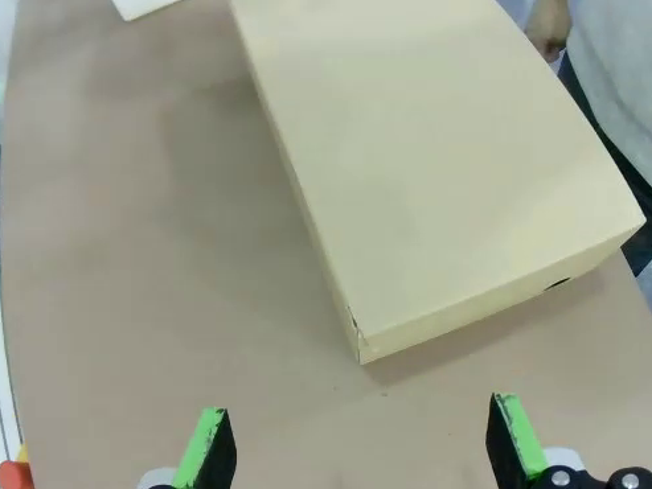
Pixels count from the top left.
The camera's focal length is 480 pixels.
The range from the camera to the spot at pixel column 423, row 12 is 357 mm.
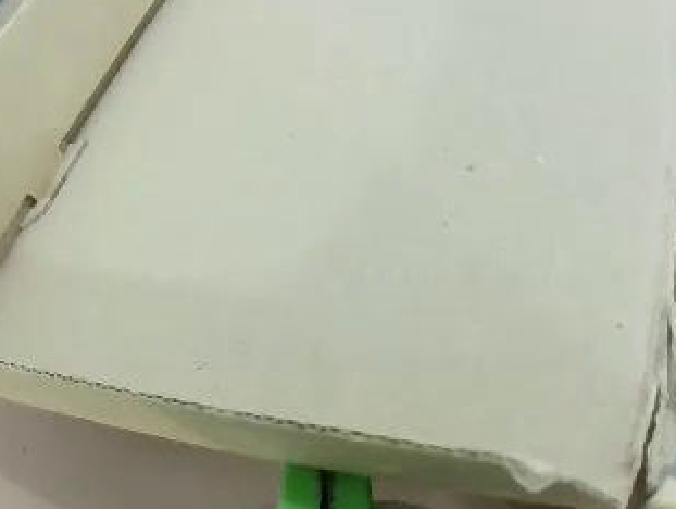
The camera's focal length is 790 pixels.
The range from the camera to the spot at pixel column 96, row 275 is 209 mm.
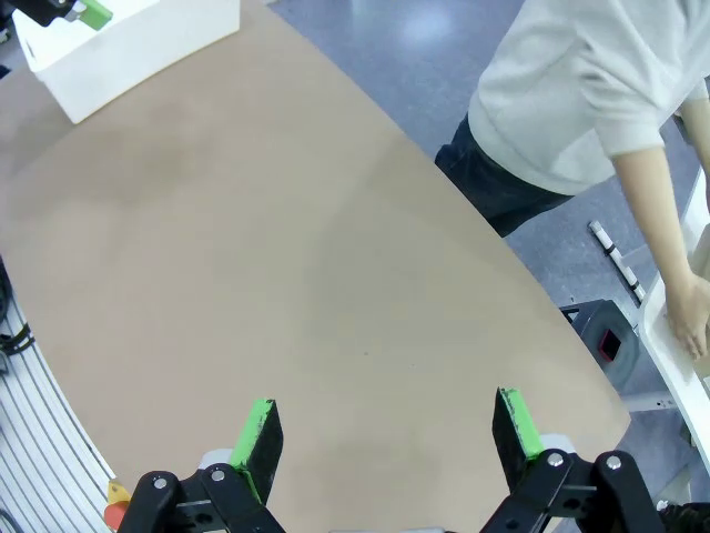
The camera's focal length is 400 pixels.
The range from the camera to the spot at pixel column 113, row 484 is 433 mm.
